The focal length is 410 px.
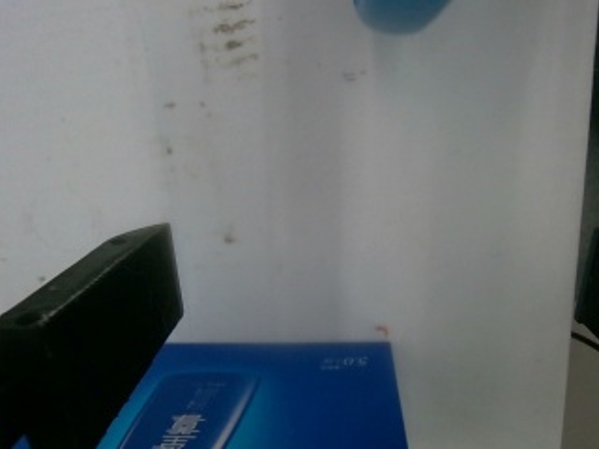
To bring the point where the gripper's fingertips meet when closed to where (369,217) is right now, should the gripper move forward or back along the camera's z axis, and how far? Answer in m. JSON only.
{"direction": "forward", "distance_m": 0.180}

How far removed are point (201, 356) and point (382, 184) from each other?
186 millimetres

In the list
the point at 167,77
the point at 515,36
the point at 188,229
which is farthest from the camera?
the point at 188,229

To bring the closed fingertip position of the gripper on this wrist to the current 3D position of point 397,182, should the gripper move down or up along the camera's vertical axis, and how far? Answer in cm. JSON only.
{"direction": "up", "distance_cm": 3.7}

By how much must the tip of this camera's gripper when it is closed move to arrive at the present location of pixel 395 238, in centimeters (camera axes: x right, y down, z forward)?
(5.1, 0.3, 18.1)

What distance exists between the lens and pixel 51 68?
29.6 centimetres

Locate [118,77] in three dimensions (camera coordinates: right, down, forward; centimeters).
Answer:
(-12.4, -10.2, 29.2)

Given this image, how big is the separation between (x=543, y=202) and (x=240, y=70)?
0.23 meters

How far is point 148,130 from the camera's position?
298 mm

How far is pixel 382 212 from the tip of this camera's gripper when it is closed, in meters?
0.18

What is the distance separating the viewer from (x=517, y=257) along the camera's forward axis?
285 mm

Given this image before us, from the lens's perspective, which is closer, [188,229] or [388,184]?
[388,184]

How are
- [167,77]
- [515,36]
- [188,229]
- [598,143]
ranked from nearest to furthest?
[515,36], [167,77], [188,229], [598,143]

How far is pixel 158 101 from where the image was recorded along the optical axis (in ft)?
0.96

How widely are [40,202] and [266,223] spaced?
171 millimetres

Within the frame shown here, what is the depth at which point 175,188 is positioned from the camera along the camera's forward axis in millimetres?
306

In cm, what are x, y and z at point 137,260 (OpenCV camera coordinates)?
(-3.2, 0.7, 8.4)

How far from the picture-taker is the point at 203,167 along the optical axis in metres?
0.30

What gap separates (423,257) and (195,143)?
0.18 metres

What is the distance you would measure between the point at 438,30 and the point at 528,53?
61 mm

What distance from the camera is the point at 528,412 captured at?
313 mm

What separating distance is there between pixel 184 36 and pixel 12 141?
5.88 inches

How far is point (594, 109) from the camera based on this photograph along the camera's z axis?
0.35 meters

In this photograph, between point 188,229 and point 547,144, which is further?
point 188,229

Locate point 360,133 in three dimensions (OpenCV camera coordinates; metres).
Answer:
(0.043, -0.063, 0.279)

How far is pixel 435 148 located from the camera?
10.83 inches
